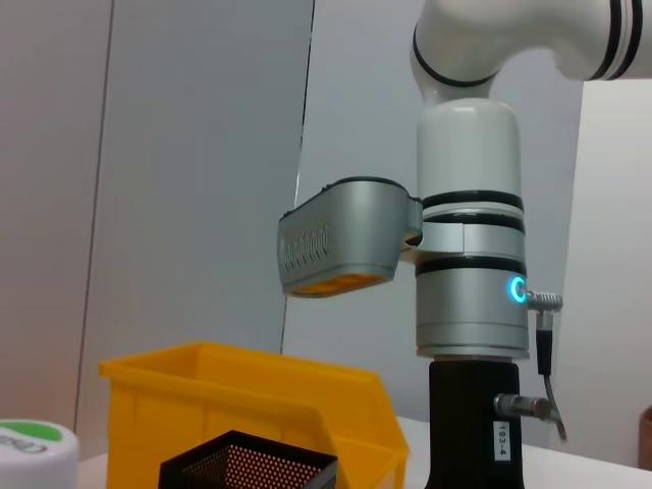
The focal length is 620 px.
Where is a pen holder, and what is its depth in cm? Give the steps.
Position in the image: (250, 468)
Edges: (168, 459), (337, 459)
Size in pixels = 337 - 168 = 169 px
Real size ≈ 9.3 cm
Distance from the camera = focal length · real size / size in pixels = 620 · 9.3 / 169 = 34.1 cm
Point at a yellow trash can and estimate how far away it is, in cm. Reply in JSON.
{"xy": [255, 408], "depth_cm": 43.0}
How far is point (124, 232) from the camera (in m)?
0.614
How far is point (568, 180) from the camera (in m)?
0.892
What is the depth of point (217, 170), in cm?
75.3
